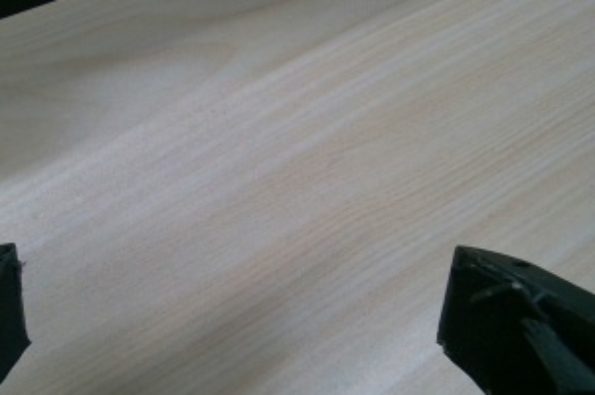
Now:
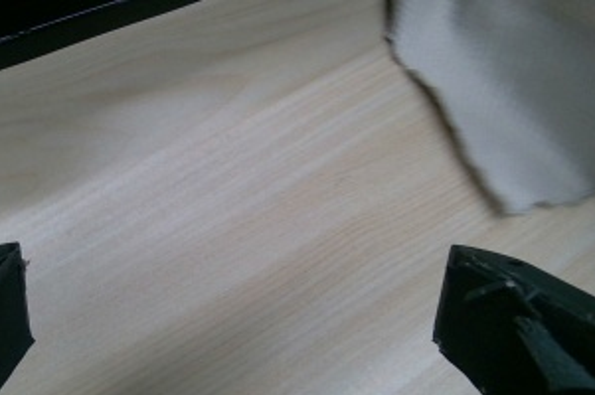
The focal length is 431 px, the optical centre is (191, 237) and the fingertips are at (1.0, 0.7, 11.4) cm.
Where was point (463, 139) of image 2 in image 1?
[465, 119]
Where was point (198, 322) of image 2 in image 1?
[177, 316]
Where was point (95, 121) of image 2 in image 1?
[67, 92]
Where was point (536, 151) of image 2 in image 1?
[541, 133]
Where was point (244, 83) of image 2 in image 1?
[231, 53]
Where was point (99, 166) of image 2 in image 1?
[70, 143]
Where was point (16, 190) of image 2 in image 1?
out of view
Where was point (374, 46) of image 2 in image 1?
[374, 14]
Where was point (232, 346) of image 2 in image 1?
[213, 341]
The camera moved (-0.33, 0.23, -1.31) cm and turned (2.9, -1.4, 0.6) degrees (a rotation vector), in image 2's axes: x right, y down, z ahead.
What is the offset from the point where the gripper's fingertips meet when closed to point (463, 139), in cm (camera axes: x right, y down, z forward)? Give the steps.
Match in image 1: (465, 119)
Lens distortion: small
Corrected for the turn = (465, 119) rotated by (-2.9, 1.4, -0.6) degrees = (475, 138)
Shift in x = 475 - 463 = 12 px
Pixels from centre = 475 - 191 = 284 px
Depth = (focal length * move right - pixels from centre * move ahead) / shift = (431 * (-0.33) - 284 * (-1.31)) / 12 = (-142.23 - (-372.04)) / 12 = 229.81 / 12 = 19.2 cm
Right of the camera: about 12.3 cm
Down from the camera: about -4.4 cm
Offset = (right, down, depth) - fingertips = (12.3, -4.4, 19.2) - (1.0, 0.7, 11.4) = (11.3, -5.1, 7.8) cm
Would the fingertips close on that exact spot? no
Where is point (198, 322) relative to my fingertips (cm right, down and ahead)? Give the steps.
Match in image 1: (177, 316)
Lens distortion: small
Corrected for the turn = (177, 316) rotated by (-2.9, 1.4, -0.6) degrees = (188, 339)
Shift in y = 339 - 322 = 17 px
Pixels from centre = 339 - 237 = 102 px
Depth = (focal length * move down - pixels from centre * move ahead) / shift = (431 * 0.23 - 102 * (-1.31)) / 17 = (99.13 - (-133.62)) / 17 = 232.75 / 17 = 13.7 cm
Right of the camera = (x - centre x) * depth / focal length = (198 - 191) * 13.7 / 431 = 0.2 cm
Down from the camera = (y - centre y) * depth / focal length = (322 - 237) * 13.7 / 431 = 2.7 cm
Offset = (right, down, depth) - fingertips = (0.2, 2.7, 13.7) - (1.0, 0.7, 11.4) = (-0.8, 2.0, 2.3) cm
Would the fingertips close on that exact spot? no
